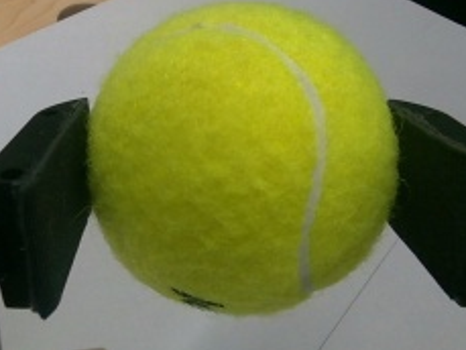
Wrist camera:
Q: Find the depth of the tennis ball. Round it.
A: 3 inches
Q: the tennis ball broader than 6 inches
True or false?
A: false
